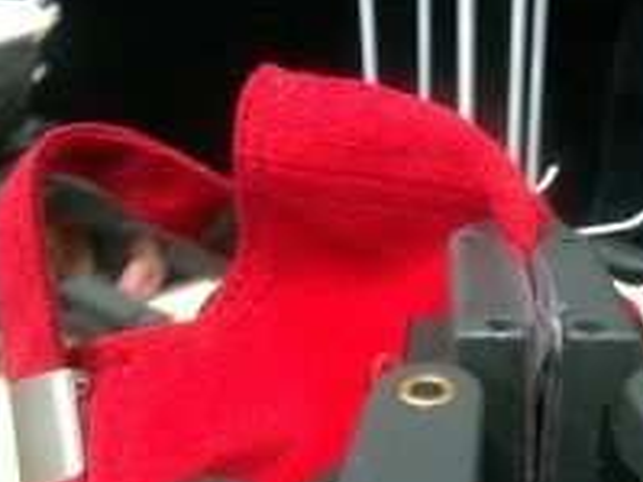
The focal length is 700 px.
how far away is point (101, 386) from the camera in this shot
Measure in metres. 0.132 m
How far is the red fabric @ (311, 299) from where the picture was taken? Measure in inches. 5.8 in
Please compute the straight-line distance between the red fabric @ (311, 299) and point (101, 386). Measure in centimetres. 4.1 cm
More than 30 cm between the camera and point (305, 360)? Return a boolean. false
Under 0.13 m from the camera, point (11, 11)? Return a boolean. false
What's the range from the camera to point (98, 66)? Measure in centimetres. 124.0 cm
